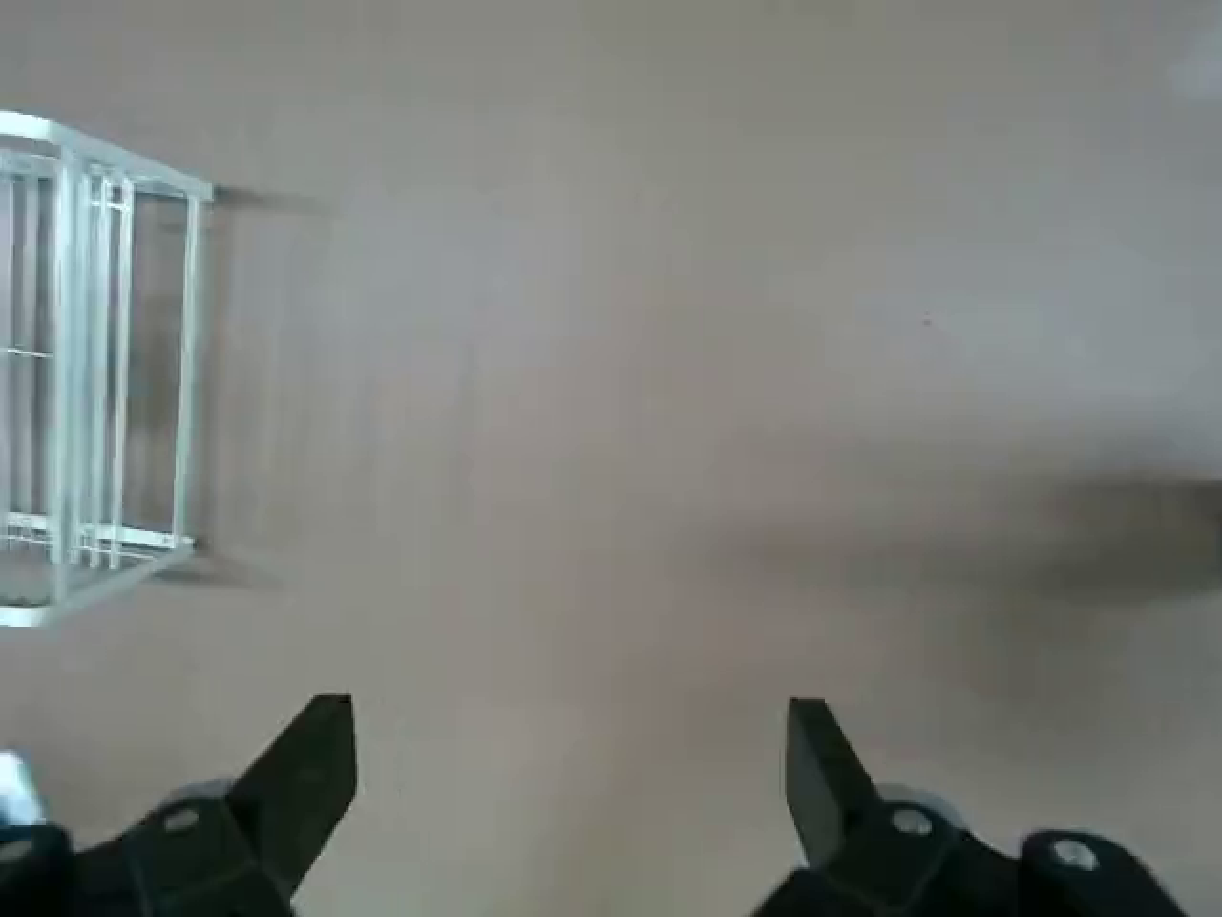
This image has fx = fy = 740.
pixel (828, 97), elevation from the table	0.000m
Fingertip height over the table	0.476m
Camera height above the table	0.622m
